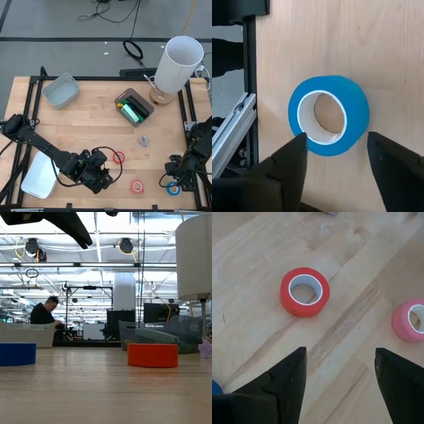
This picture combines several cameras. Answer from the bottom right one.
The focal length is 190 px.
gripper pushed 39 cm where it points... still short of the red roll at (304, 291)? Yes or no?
no

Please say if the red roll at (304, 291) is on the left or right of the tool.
left

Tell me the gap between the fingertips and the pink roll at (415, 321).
22.6 cm

